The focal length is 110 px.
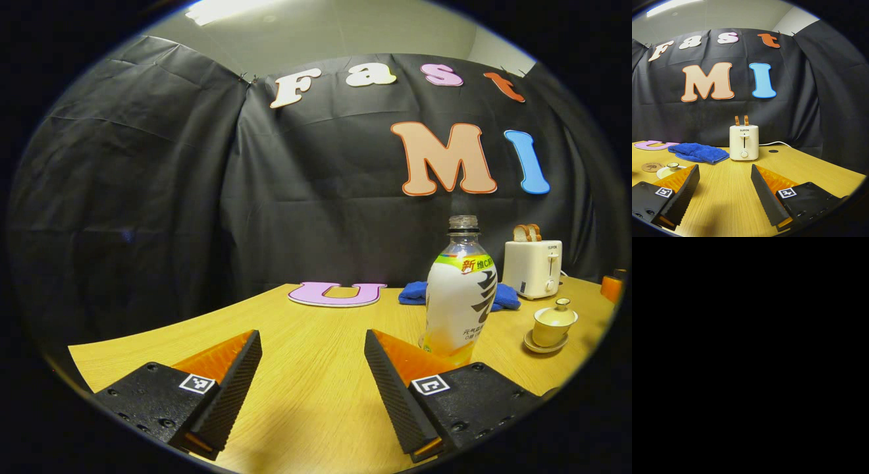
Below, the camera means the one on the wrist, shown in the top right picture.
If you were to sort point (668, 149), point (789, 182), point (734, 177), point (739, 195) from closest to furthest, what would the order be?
point (789, 182) < point (739, 195) < point (734, 177) < point (668, 149)

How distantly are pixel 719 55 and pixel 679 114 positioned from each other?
2.021 feet

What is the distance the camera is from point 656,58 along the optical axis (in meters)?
0.58

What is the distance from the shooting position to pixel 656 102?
61.3cm

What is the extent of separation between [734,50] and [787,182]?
942 mm

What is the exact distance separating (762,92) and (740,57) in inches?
14.56

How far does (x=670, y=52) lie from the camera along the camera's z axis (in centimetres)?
60.9

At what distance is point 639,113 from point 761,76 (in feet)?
3.72

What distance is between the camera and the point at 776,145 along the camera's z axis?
74.3 centimetres

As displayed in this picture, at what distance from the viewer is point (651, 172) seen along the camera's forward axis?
7.20 inches

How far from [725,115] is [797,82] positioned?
631 millimetres

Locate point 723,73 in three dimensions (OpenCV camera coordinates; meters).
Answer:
(-0.180, -0.374, 0.675)

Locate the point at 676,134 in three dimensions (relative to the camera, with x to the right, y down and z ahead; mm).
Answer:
(-570, 143, 657)

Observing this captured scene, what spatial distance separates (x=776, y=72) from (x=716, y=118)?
604 mm

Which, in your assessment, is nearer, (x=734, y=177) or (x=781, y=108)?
(x=734, y=177)

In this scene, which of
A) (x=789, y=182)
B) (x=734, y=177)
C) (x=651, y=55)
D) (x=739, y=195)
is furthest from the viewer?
(x=651, y=55)

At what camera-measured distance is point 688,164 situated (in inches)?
13.14

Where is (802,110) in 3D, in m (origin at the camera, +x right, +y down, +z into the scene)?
(0.405, -0.070, 0.739)

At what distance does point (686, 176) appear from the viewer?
91mm

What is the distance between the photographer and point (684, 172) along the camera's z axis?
0.325ft

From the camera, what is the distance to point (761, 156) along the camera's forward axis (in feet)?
1.66

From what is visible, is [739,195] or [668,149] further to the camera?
[668,149]

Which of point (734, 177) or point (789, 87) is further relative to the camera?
point (789, 87)
